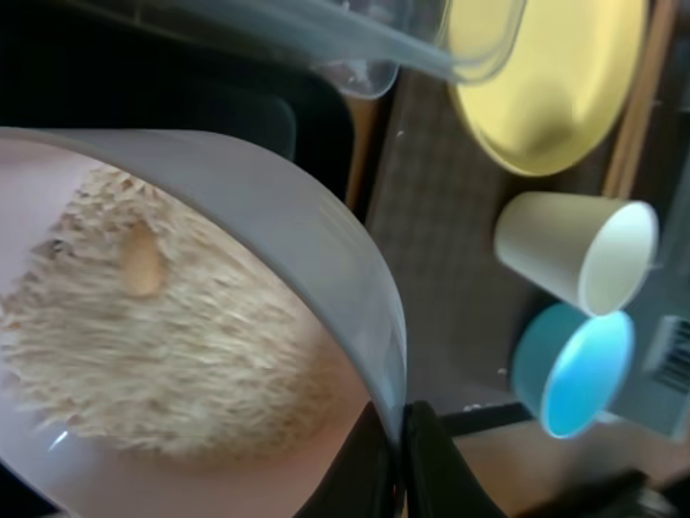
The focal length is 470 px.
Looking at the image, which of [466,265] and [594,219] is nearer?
[594,219]

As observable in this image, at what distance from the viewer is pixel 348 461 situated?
70 millimetres

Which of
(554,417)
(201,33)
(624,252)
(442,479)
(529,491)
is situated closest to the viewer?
(442,479)

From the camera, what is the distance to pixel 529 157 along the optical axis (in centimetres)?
31.7

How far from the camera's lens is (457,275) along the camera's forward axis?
1.073ft

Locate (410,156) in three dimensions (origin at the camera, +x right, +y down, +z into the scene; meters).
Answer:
(0.039, -0.061, 0.277)

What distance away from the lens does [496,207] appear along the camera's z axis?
326 mm

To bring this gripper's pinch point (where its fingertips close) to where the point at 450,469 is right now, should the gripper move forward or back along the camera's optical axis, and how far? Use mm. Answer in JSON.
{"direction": "back", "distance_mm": 31}

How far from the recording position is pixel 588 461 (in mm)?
532

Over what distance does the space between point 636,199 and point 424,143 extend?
0.260 meters

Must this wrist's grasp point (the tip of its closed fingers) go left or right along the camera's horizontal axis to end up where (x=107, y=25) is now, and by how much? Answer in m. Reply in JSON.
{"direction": "left", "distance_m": 0.096}

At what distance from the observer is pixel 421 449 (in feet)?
0.225

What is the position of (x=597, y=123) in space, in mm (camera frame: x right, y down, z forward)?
(189, -102, 333)

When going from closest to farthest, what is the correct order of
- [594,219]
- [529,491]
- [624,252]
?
[594,219]
[624,252]
[529,491]

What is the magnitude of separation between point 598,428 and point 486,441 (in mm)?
207

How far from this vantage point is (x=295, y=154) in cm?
24.0

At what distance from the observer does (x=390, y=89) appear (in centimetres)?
25.7

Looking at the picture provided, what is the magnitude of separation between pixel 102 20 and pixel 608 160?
1.217 feet

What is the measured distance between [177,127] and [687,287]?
424 millimetres

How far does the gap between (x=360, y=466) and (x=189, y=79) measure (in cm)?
18.9

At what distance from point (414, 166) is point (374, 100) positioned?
0.048 metres

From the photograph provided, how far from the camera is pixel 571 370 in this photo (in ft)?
1.414

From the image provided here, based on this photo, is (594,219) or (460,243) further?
(460,243)

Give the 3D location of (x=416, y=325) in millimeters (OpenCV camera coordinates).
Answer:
(50, 46, 320)

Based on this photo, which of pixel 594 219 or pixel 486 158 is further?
pixel 486 158

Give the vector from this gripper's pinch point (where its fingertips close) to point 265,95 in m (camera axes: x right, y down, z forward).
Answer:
(-0.046, -0.111, 0.129)

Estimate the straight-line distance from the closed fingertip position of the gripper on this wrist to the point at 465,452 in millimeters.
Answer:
343
